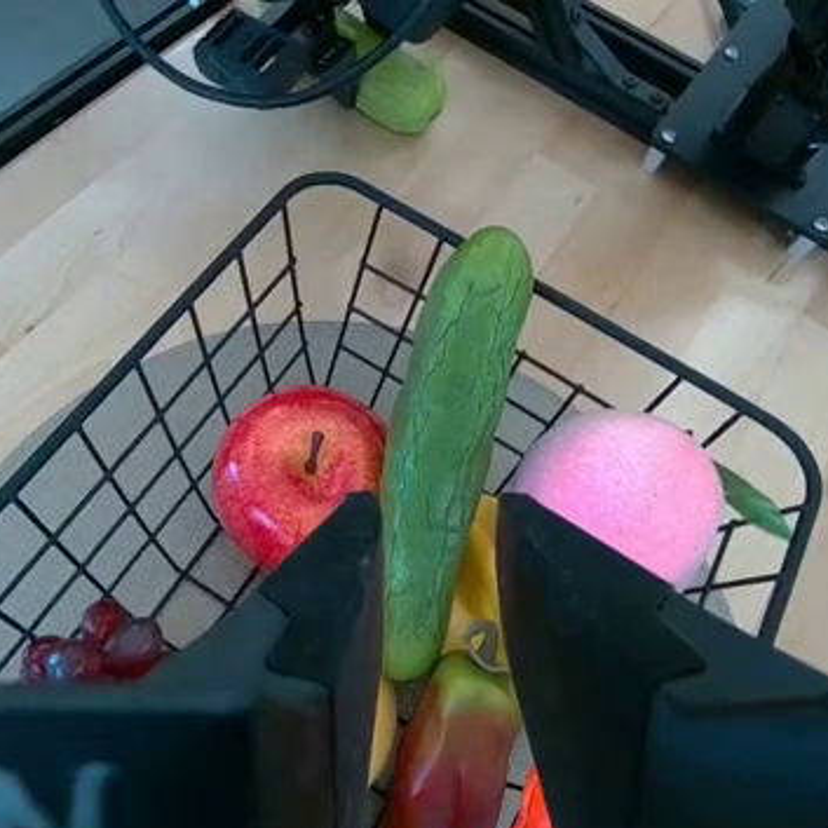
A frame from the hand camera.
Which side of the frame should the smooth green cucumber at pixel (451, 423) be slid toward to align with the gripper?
left
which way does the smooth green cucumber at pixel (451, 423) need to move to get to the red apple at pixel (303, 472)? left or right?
left
